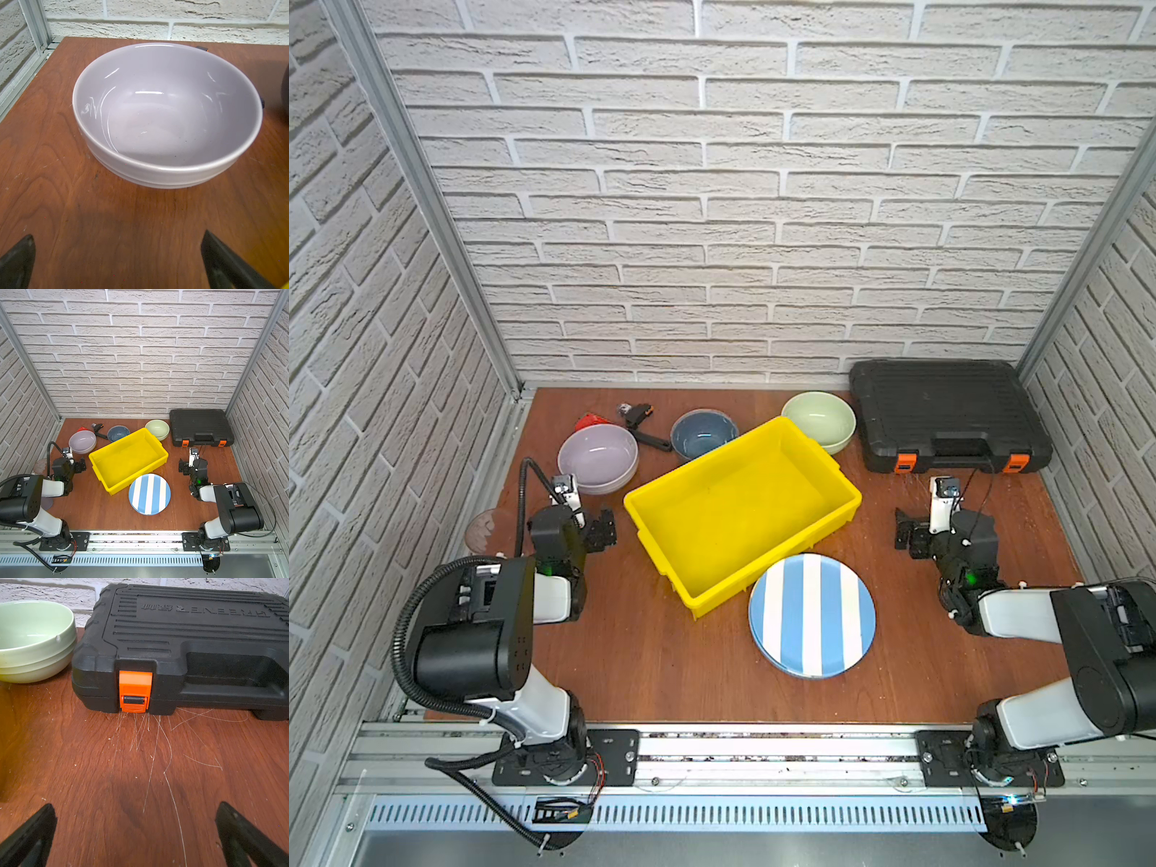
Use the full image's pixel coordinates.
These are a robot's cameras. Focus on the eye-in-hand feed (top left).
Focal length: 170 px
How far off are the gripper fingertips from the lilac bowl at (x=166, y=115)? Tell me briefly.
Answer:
Estimated at 14.9 cm.
